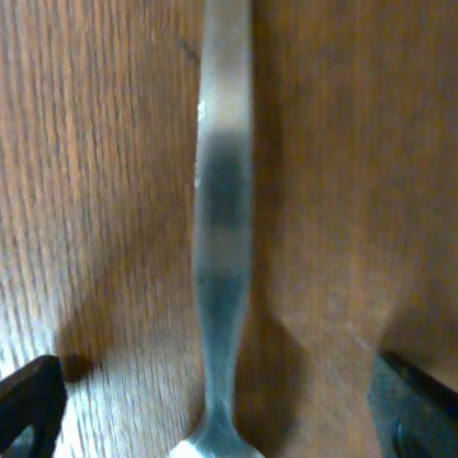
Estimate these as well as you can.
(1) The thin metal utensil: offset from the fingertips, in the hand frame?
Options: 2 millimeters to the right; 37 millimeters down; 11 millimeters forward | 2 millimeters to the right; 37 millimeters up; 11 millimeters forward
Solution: 2 millimeters to the right; 37 millimeters up; 11 millimeters forward
